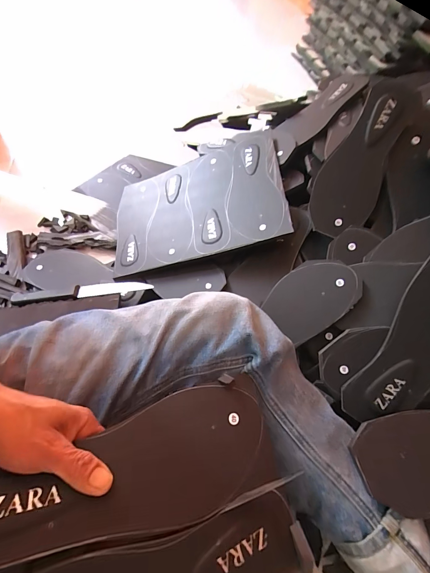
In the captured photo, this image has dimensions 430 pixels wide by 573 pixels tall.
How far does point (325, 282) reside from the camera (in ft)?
1.38

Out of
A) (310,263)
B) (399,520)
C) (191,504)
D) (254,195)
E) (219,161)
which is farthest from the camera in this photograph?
(219,161)

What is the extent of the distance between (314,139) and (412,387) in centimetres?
45.8

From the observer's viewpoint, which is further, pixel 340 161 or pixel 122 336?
pixel 340 161

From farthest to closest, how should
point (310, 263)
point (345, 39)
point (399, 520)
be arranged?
1. point (345, 39)
2. point (310, 263)
3. point (399, 520)

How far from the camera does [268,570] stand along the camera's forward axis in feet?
0.76

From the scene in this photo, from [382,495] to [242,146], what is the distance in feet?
1.94

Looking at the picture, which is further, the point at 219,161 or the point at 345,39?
the point at 345,39

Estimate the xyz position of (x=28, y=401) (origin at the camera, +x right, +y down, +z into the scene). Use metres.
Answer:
(-0.151, 0.093, 0.228)

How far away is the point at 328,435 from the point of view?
1.050 feet

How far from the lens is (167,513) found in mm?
224

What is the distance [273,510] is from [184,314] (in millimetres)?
201

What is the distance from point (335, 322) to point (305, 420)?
15.4cm

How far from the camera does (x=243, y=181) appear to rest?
1.750 ft

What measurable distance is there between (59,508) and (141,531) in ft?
0.21

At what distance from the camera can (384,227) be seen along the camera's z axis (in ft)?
1.53

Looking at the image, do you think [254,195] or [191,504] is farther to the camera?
[254,195]

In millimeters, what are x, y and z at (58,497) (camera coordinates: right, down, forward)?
(-117, 158, 210)

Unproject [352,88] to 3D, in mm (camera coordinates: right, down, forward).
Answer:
(271, -389, 555)

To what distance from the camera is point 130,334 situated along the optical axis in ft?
1.06

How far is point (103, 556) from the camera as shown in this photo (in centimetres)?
20.0

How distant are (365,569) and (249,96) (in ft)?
3.62

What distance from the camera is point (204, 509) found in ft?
0.76
